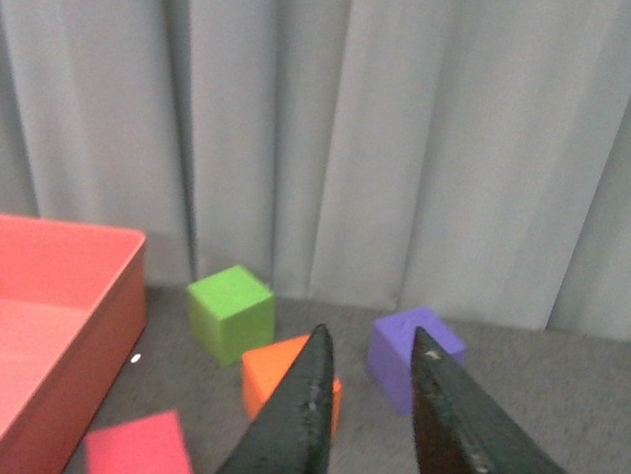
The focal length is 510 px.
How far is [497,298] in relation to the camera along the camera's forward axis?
555mm

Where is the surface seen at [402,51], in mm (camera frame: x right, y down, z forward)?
(74, -157, 429)

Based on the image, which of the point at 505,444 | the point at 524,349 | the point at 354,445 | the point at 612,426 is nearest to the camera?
the point at 505,444

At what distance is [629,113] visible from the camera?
458mm

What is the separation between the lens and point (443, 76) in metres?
0.451

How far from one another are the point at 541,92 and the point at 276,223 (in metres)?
0.284

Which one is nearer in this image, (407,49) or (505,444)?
(505,444)

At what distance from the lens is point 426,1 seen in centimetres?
41.4

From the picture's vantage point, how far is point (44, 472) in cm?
35.2

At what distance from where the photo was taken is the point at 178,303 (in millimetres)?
540

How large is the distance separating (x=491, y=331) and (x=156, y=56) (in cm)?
43.0

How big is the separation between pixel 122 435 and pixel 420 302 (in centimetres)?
34.7

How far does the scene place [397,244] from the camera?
0.534 m

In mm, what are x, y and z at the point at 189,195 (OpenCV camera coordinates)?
(-133, -44, 532)

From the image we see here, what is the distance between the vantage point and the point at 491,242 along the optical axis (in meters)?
0.517

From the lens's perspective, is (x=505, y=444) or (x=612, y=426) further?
(x=612, y=426)

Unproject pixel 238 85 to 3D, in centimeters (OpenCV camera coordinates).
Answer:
(-6.9, -13.6, 45.6)

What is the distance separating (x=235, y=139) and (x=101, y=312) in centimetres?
19.7

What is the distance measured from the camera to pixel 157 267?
565 mm

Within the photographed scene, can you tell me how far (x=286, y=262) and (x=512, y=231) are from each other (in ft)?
0.784

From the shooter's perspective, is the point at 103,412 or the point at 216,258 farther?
the point at 216,258

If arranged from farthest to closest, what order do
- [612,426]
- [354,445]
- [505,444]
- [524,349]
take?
[524,349] > [612,426] > [354,445] > [505,444]

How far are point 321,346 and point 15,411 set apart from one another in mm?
300
